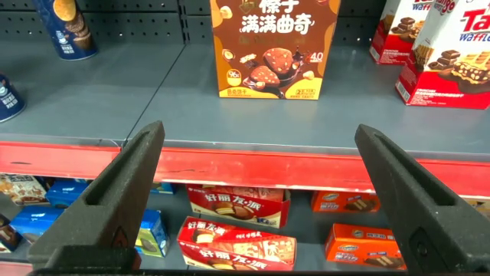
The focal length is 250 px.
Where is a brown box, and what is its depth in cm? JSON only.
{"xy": [272, 34], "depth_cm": 28.6}
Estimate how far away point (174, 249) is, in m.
0.620
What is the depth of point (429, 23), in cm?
29.2
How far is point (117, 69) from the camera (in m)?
0.427
